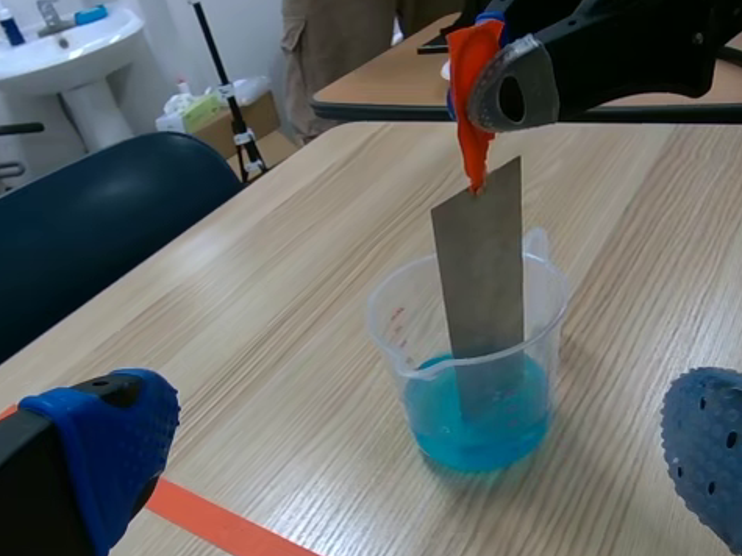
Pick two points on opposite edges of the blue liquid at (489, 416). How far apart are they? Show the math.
Physical size ≈ 6.7 cm
Edges: (413, 429), (548, 406)
Size in pixels = √((548 − 413)² + (429 − 406)²) = 137 px
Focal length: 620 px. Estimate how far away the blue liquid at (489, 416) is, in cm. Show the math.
Depth = focal length × physical size ÷ size in pixels = 620 × 6.7 ÷ 137 = 30.3 cm
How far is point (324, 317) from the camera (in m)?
0.454
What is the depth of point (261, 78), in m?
2.322
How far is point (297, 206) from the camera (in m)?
0.612
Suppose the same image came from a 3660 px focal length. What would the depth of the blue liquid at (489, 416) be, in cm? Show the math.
Depth = focal length × physical size ÷ size in pixels = 3660 × 6.7 ÷ 137 = 179.0 cm
